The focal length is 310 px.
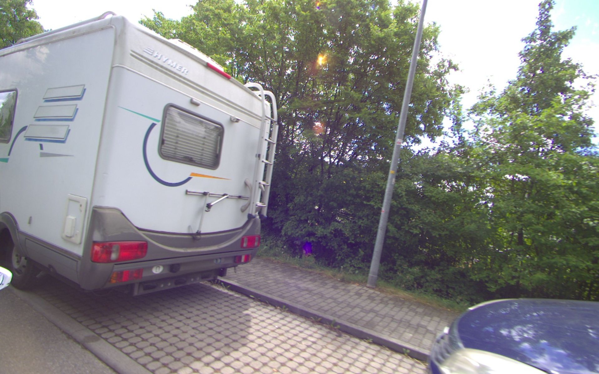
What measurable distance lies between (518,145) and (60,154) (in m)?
7.41

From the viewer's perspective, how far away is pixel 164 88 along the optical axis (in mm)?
2905

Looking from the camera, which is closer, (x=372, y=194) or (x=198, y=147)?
(x=198, y=147)

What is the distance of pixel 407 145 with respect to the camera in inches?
382

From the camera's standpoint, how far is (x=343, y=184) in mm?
7989

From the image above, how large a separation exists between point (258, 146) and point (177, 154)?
126 cm

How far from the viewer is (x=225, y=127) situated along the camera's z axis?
12.0ft

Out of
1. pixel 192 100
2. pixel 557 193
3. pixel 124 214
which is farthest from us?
pixel 557 193

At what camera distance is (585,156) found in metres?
5.49

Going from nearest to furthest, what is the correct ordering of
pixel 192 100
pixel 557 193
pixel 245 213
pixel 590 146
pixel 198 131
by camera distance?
pixel 192 100, pixel 198 131, pixel 245 213, pixel 557 193, pixel 590 146

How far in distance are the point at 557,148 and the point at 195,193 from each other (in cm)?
752

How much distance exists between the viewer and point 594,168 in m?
5.12

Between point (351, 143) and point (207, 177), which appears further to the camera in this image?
point (351, 143)

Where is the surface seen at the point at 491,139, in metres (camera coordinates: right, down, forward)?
(3.55, -1.00, 5.72)

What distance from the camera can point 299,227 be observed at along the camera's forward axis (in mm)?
8397

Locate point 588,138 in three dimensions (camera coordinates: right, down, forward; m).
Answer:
(5.58, -1.07, 5.97)

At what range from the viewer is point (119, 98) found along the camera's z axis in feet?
8.50

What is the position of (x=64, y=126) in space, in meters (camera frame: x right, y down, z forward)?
(-2.23, -0.62, 2.90)

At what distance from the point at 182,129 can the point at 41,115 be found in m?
1.43

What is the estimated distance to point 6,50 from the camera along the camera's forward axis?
375 centimetres

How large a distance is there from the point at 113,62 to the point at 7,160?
211 centimetres

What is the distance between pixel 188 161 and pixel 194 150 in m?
0.17

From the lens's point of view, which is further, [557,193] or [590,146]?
[590,146]
